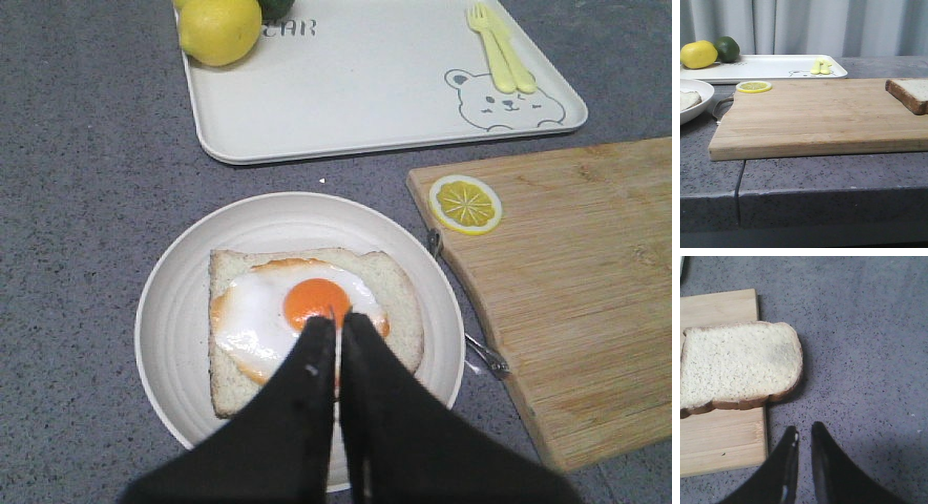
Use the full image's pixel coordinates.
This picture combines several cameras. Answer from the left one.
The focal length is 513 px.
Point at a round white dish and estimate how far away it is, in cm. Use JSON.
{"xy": [179, 305], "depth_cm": 33.0}
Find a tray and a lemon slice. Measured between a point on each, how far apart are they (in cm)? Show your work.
Tray: pixel (357, 100), depth ~ 48.6 cm
Lemon slice: pixel (464, 205), depth ~ 39.8 cm
Gap across the image ~ 13.0 cm
Depth gap = 48.6 - 39.8 = 8.8 cm
Distance = sqrt(gap across the image**2 + depth gap**2) = sqrt(13.0**2 + 8.8**2) = 15.7 cm
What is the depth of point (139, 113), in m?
0.44
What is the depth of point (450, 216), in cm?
38.8
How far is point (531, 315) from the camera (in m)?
0.35
